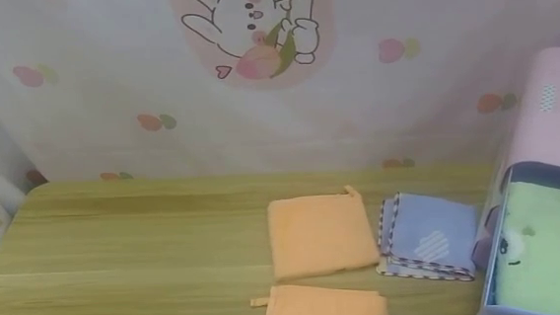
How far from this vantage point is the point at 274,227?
0.614m

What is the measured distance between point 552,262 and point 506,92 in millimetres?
300

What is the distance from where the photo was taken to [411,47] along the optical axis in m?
0.546

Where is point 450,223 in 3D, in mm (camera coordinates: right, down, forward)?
(219, 94, 577)

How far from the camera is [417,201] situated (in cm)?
60.9

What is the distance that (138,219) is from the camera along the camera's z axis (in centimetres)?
66.2

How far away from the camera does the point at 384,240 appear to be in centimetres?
57.6

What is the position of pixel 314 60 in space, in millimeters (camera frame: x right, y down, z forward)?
(42, -127, 564)

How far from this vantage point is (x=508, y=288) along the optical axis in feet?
1.162

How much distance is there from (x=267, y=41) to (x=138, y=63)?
0.504 ft

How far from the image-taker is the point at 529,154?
1.332ft

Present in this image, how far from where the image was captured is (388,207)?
0.615 m

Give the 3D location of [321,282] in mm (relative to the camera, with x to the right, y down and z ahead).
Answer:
(50, 168, 544)

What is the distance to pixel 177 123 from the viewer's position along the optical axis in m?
0.632

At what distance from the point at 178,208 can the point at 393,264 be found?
317mm

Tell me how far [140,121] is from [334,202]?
0.939 feet
